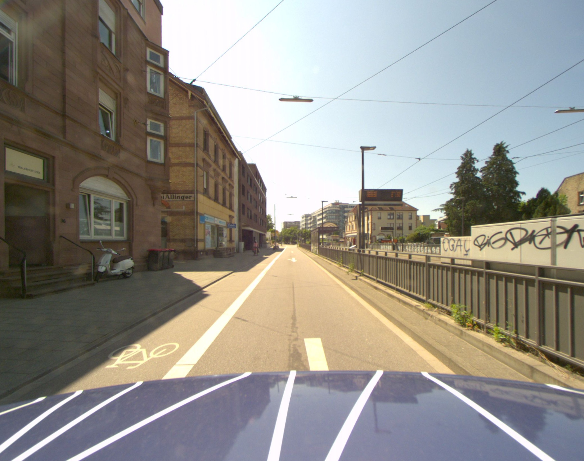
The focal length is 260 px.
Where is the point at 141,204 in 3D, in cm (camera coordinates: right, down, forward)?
(-724, -121, 1245)

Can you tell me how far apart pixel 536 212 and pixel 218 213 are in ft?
135

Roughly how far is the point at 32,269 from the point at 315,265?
41.9 feet

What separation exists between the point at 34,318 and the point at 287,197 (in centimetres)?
3639

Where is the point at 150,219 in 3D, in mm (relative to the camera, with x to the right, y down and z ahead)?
(-7220, -559, 13151)

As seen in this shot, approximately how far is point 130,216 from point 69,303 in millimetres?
6040

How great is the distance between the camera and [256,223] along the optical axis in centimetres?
5141

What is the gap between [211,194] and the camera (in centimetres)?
2365

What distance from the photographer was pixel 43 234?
7632 millimetres

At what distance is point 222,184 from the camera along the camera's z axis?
2740cm

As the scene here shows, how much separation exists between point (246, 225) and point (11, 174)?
121ft

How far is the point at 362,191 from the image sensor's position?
940 cm

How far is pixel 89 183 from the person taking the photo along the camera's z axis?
374 inches

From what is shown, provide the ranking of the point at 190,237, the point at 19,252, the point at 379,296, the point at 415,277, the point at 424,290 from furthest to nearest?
the point at 190,237, the point at 19,252, the point at 379,296, the point at 415,277, the point at 424,290

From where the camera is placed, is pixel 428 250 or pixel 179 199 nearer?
pixel 179 199

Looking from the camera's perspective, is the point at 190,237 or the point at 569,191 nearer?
the point at 190,237

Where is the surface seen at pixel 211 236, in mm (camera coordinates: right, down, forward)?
(-7194, 611, 22828)

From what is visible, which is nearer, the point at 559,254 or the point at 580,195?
the point at 559,254

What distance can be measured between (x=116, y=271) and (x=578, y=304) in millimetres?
11437

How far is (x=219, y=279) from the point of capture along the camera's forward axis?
36.3 ft

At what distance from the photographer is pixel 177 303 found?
6.86 m

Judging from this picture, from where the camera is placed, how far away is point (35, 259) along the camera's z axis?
25.2 feet

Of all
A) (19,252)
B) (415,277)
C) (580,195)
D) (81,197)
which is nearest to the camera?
(415,277)
